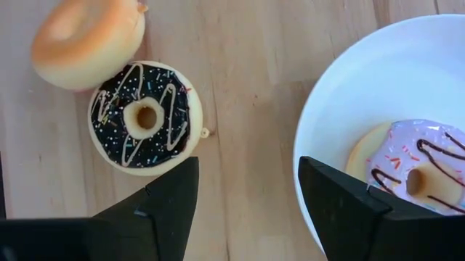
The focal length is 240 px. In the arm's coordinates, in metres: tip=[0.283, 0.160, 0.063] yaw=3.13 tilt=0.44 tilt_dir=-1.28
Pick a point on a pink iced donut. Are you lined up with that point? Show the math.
Pink iced donut: pixel (414, 174)
Where the gripper would land: (258, 158)
Error right in the image ≈ 0.099 m
Error up in the image ≈ -0.008 m
Image right, in the arm's axes = (cos(yaw), sin(yaw)) = (cos(3.13), sin(3.13)) = (-1.000, 0.012)
Image up, in the arm's axes = (-sin(yaw), cos(yaw)) = (-0.012, -1.000)
Move = error right · image right + error up · image up = 0.099 · (-1.000, 0.012) + (-0.008) · (-0.012, -1.000) = (-0.099, 0.009) m
New position = tip + move = (0.283, 0.160) + (-0.099, 0.009) = (0.184, 0.169) m
Length of the move = √((-0.099)² + 0.009²) = 0.099 m
Lined up (within 0.02 m)? 0.099 ≥ 0.02, so no
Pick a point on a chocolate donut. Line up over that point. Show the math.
Chocolate donut: pixel (145, 117)
Where the gripper would land: (258, 158)
Error right in the image ≈ -0.082 m
Error up in the image ≈ 0.030 m
Image right, in the arm's axes = (cos(yaw), sin(yaw)) = (cos(3.13), sin(3.13)) = (-1.000, 0.012)
Image up, in the arm's axes = (-sin(yaw), cos(yaw)) = (-0.012, -1.000)
Move = error right · image right + error up · image up = -0.082 · (-1.000, 0.012) + 0.030 · (-0.012, -1.000) = (0.082, -0.031) m
New position = tip + move = (0.283, 0.160) + (0.082, -0.031) = (0.365, 0.129) m
Length of the move = √(0.082² + (-0.031)²) = 0.088 m
Lined up to begin with (within 0.02 m)? 0.088 ≥ 0.02, so no
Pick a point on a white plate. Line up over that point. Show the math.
White plate: pixel (363, 94)
Where the gripper would land: (258, 158)
Error right in the image ≈ 0.077 m
Error up in the image ≈ 0.048 m
Image right, in the arm's axes = (cos(yaw), sin(yaw)) = (cos(3.13), sin(3.13)) = (-1.000, 0.012)
Image up, in the arm's axes = (-sin(yaw), cos(yaw)) = (-0.012, -1.000)
Move = error right · image right + error up · image up = 0.077 · (-1.000, 0.012) + 0.048 · (-0.012, -1.000) = (-0.078, -0.047) m
New position = tip + move = (0.283, 0.160) + (-0.078, -0.047) = (0.205, 0.113) m
Length of the move = √((-0.078)² + (-0.047)²) = 0.091 m
Lined up to begin with (within 0.02 m)? 0.091 ≥ 0.02, so no
